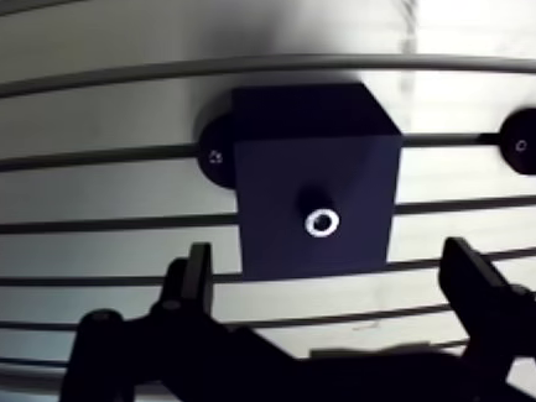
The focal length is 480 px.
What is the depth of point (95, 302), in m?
0.343
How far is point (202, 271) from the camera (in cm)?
14.4
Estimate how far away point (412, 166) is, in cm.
28.5
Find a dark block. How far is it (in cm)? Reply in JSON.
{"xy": [318, 135], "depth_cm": 20.2}
